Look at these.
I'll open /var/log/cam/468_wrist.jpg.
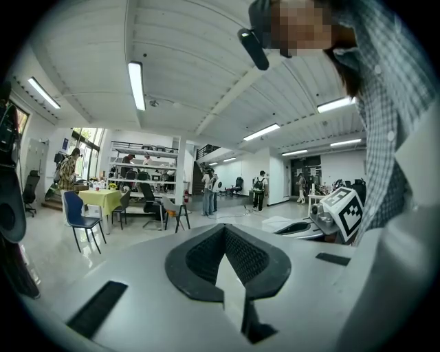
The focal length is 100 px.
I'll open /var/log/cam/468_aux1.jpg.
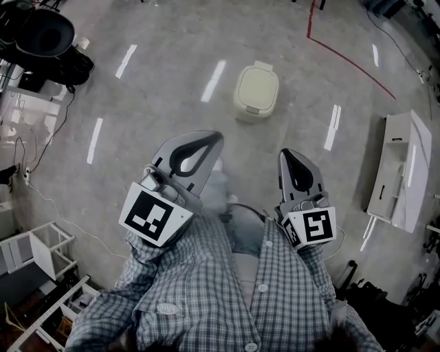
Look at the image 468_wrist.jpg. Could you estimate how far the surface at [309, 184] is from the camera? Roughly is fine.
4.7 m
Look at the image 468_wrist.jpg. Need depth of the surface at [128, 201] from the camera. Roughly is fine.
1.8 m
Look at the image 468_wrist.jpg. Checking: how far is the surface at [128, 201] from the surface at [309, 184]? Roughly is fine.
7.5 m
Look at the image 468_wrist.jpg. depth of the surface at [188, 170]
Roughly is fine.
5.4 m
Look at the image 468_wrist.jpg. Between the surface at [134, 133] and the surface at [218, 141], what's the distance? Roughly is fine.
5.7 m
